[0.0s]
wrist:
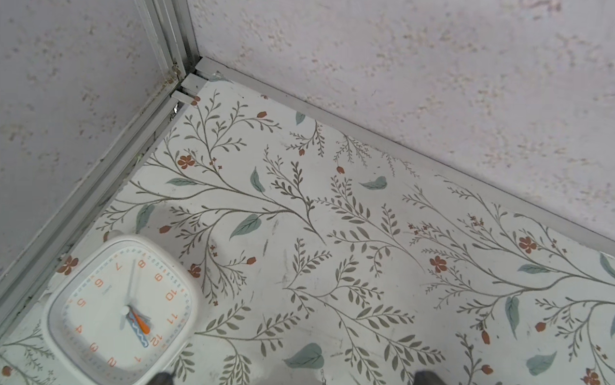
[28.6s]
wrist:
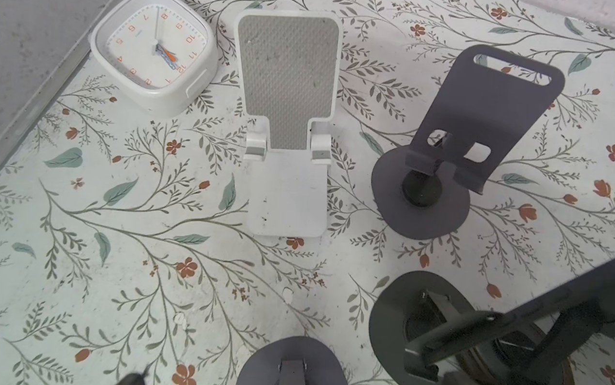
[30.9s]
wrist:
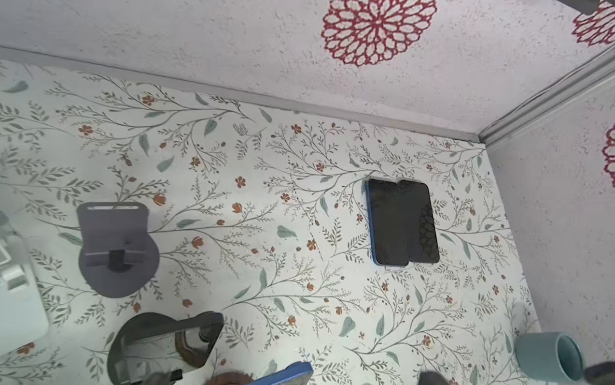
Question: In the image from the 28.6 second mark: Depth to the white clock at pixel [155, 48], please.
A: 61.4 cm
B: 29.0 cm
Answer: B

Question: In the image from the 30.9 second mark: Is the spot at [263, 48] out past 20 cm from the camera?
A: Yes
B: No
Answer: A

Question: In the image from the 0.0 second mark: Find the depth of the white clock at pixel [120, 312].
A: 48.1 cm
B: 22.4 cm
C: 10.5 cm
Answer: B

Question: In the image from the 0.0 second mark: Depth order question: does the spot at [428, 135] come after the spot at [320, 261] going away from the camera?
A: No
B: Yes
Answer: B

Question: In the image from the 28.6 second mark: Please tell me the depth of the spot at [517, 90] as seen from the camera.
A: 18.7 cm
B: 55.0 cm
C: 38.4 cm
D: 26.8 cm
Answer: A

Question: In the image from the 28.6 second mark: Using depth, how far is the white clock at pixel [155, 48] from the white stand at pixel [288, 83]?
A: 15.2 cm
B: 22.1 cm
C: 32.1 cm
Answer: A

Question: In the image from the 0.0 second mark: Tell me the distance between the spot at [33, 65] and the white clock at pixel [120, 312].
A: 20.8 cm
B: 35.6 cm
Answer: A

